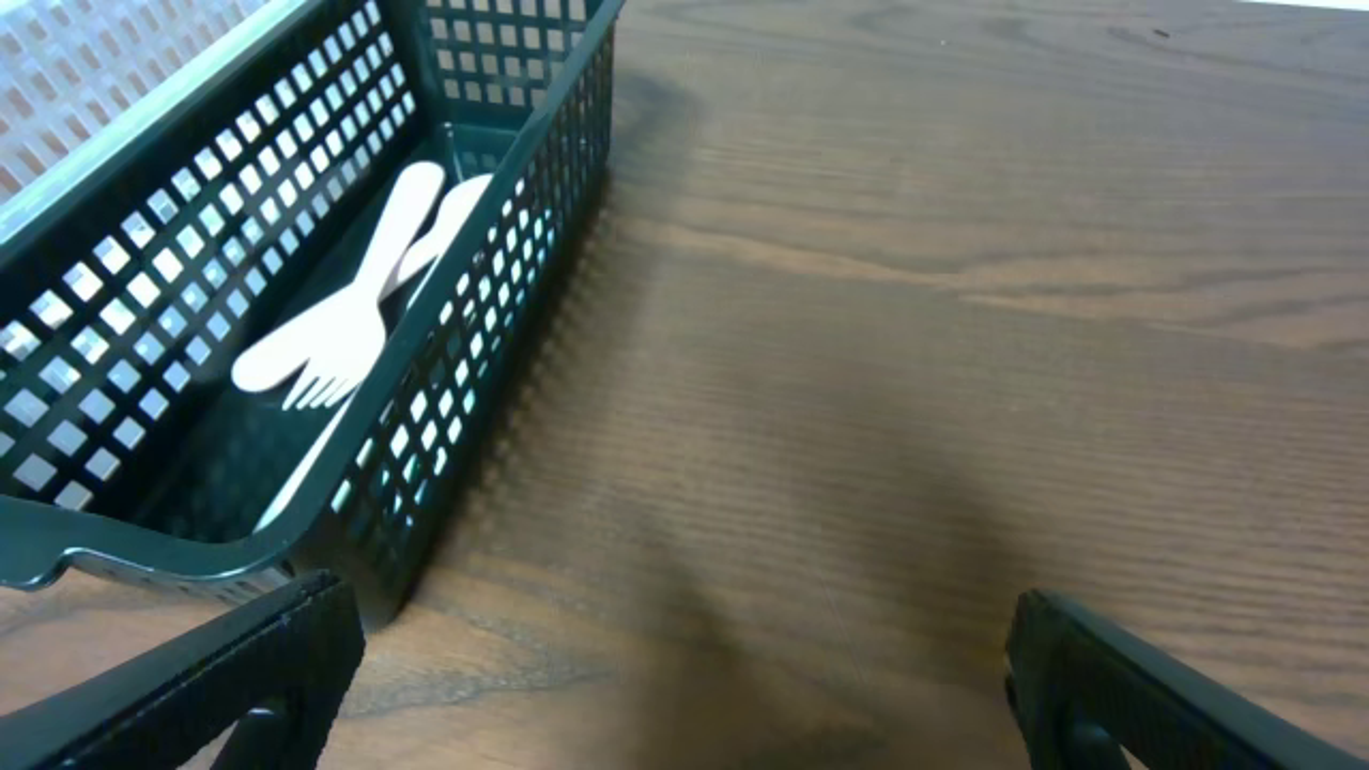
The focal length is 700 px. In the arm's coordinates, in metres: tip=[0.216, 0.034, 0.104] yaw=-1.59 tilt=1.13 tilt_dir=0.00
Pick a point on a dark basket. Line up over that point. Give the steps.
Dark basket: at (193, 227)
Where the gripper would land: below the picture
Offset right in the picture: about -0.174 m
Offset up in the picture: about 0.160 m
Picture right, in the arm's axes = (cos(yaw), sin(yaw)) = (cos(-1.59), sin(-1.59)) = (-0.019, -1.000)
Picture up, in the arm's axes = (-sin(yaw), cos(yaw)) = (1.000, -0.019)
Move = offset right * picture right + offset up * picture up = -0.174 * (-0.019, -1.000) + 0.160 * (1.000, -0.019) = (0.163, 0.171) m
Target = tip + move = (0.216, 0.034) + (0.163, 0.171) = (0.379, 0.205) m
Length of the move = sqrt(0.163^2 + 0.171^2) = 0.236 m
Lined up already (within 0.02 m)? 0.236 >= 0.02, so no
